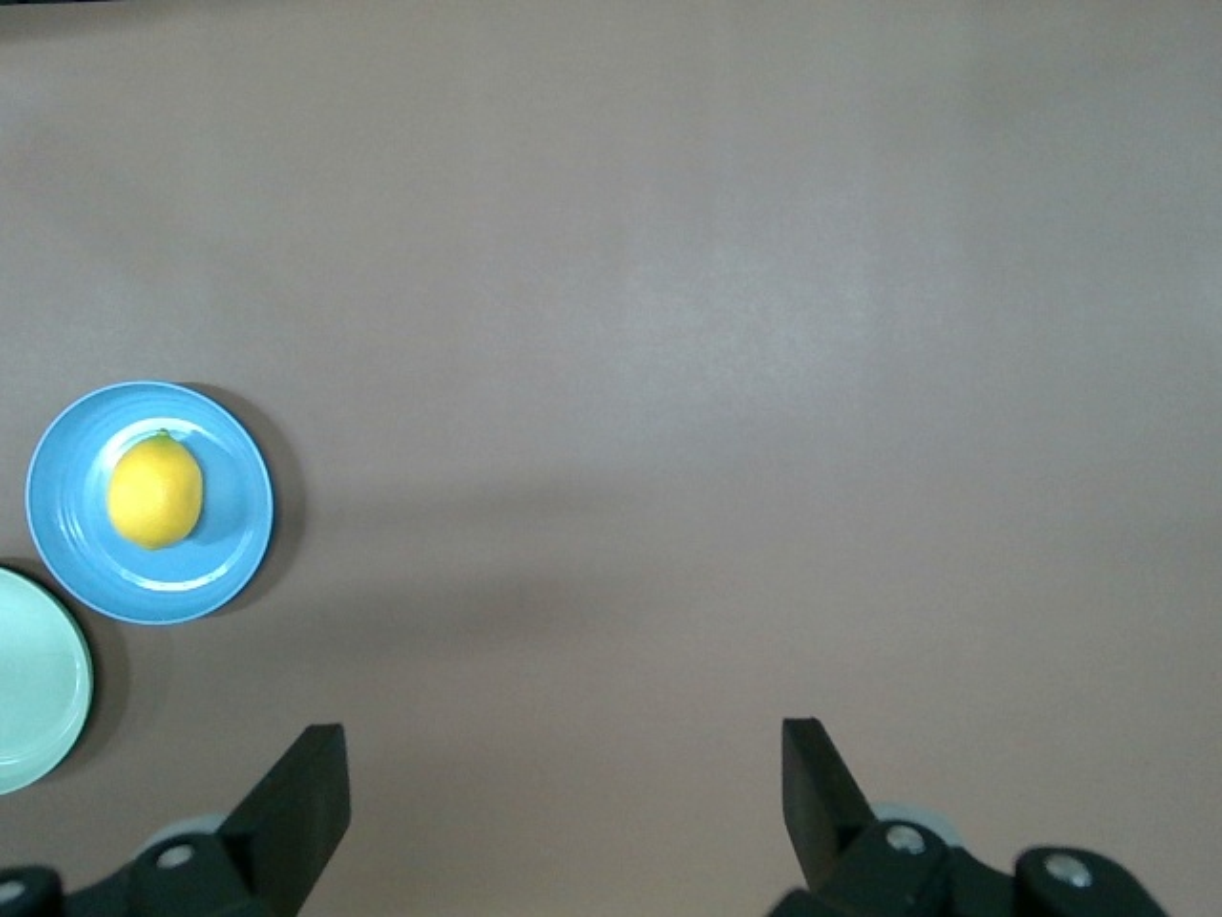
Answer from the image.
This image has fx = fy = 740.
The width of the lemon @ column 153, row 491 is 7.7 cm.
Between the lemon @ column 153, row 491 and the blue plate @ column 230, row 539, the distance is 7.5 cm.
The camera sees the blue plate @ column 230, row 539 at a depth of 60.5 cm.
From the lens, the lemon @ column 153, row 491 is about 55.0 cm away.
